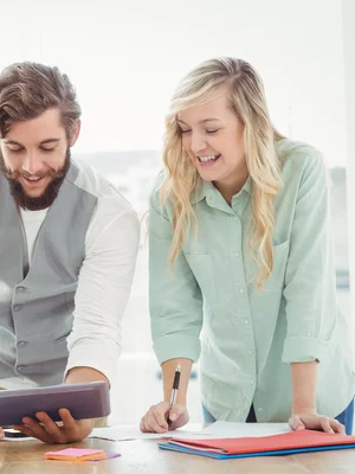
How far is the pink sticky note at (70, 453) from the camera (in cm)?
236.7
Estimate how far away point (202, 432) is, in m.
2.528
